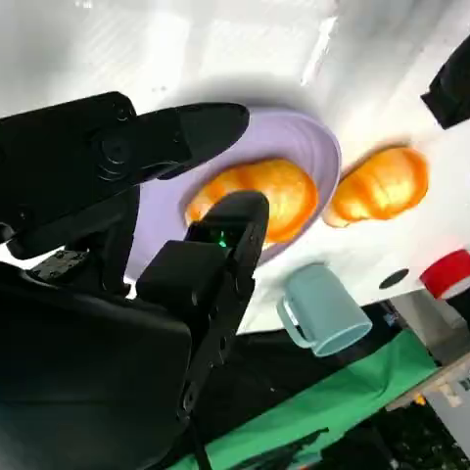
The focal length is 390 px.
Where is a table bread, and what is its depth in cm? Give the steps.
Position in the image: (381, 186)
Endpoints: (369, 154), (380, 220)
Size in pixels = √((380 − 369)² + (220 − 154)²) = 67 px
Real size ≈ 6.2 cm
Distance from the camera = focal length × real size ÷ size in pixels = 390 × 6.2 ÷ 67 = 36.1 cm
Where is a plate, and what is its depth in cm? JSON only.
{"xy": [316, 147], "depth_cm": 29.5}
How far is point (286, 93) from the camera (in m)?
0.260
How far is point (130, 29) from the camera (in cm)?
19.2
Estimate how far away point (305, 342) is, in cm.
43.7
